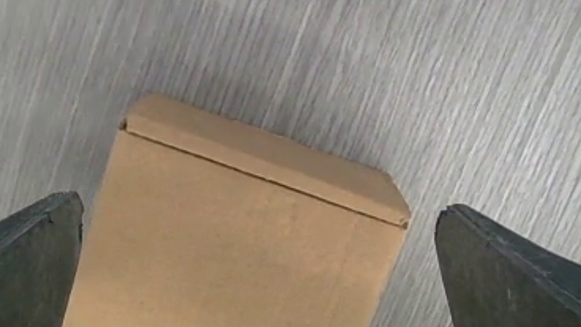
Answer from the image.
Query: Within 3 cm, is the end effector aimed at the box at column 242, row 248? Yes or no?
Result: No
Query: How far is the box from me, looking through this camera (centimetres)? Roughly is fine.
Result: 19
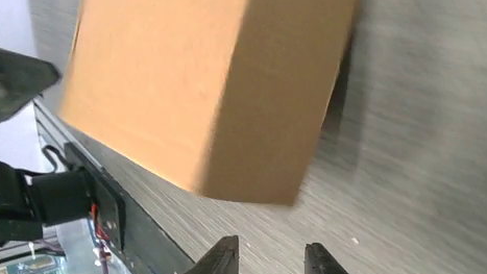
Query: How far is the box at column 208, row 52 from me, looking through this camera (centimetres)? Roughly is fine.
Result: 14
